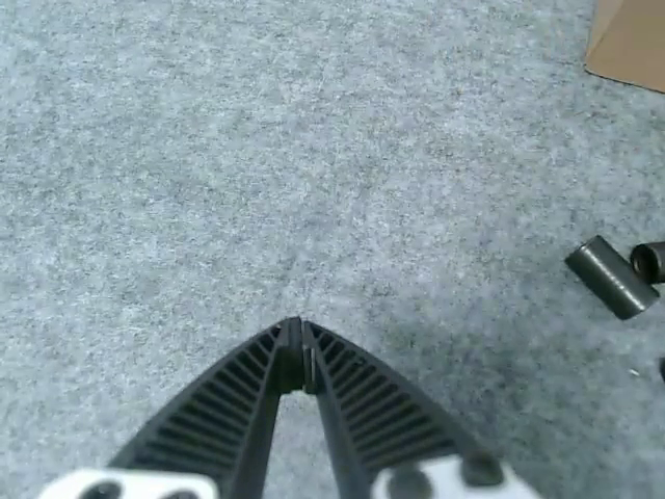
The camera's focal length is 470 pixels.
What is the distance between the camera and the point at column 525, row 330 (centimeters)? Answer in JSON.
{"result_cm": 20.1}
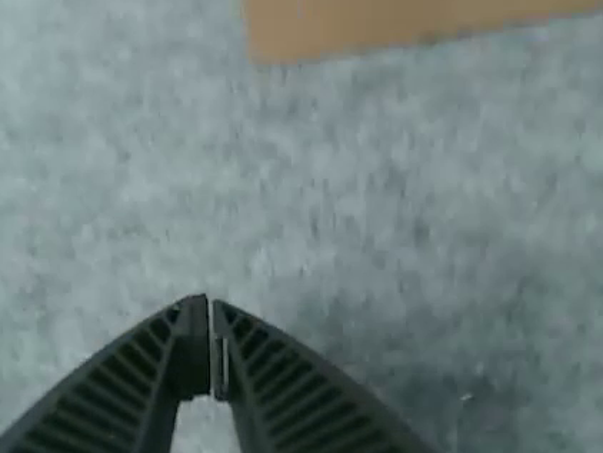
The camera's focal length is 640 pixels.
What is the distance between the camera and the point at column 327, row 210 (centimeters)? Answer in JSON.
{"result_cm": 23.4}
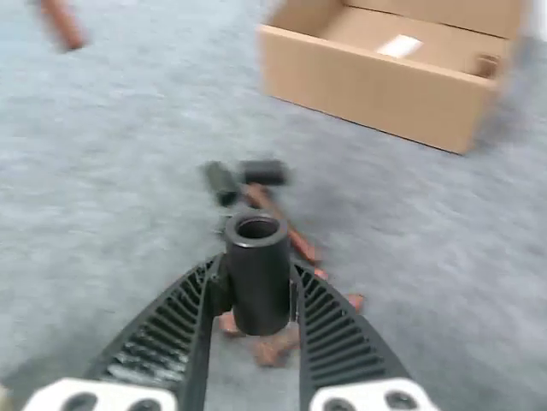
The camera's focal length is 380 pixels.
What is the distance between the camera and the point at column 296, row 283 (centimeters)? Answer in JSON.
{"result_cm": 12.2}
